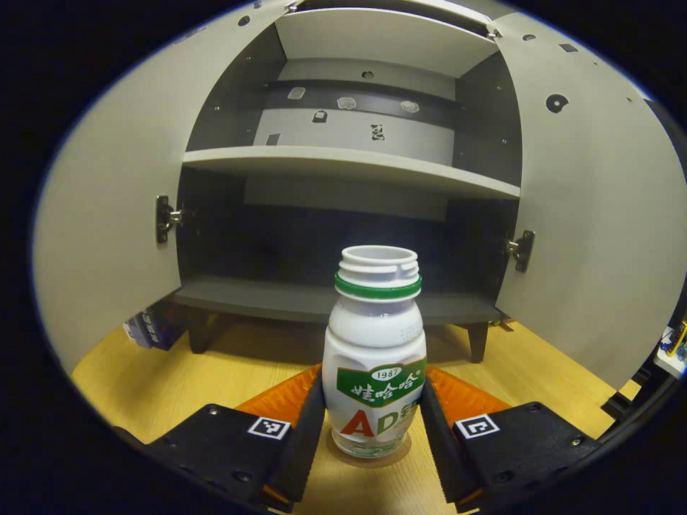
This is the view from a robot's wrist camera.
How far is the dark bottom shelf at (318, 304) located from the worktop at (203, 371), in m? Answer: Around 0.224m
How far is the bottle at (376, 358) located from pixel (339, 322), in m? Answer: Around 0.022m
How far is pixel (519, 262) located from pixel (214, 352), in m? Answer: Around 0.484m
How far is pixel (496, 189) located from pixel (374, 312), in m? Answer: Around 0.265m
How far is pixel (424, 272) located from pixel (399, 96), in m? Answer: Around 0.519m
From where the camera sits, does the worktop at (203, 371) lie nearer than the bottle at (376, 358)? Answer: No
